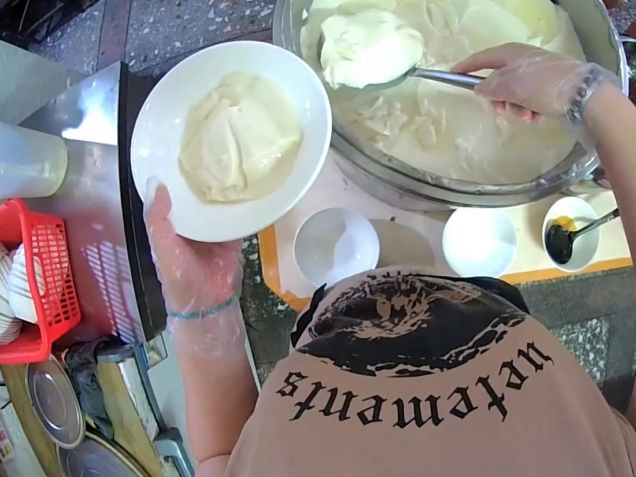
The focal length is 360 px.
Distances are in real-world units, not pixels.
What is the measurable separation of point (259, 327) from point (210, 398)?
1.210m

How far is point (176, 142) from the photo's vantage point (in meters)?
0.309

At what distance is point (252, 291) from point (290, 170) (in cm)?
122.3

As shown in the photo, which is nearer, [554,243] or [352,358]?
[352,358]

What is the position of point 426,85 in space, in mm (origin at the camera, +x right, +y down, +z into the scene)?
(126, -191, 393)

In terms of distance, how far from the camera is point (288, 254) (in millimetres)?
821

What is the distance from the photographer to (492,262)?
0.719 m

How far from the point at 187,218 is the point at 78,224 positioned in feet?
2.174

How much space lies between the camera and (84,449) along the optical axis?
0.658 m

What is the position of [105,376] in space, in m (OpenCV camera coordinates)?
(-0.492, 0.293, 0.657)

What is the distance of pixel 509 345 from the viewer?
21.2cm

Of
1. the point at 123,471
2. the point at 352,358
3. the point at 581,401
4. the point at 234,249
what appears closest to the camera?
the point at 581,401

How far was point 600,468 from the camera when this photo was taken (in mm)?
120

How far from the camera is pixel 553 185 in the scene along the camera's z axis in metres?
0.309

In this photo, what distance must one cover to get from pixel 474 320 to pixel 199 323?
220 millimetres

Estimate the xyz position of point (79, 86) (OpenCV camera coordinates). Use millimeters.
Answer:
(-660, -424, 745)

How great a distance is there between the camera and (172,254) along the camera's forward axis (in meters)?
0.265

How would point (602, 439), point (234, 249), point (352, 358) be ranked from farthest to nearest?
point (234, 249), point (352, 358), point (602, 439)

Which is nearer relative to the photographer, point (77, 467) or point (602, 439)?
point (602, 439)

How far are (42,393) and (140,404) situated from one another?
32.9 cm

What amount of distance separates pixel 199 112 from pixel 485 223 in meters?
0.649

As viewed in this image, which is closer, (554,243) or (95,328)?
(554,243)

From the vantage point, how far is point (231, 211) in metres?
0.300
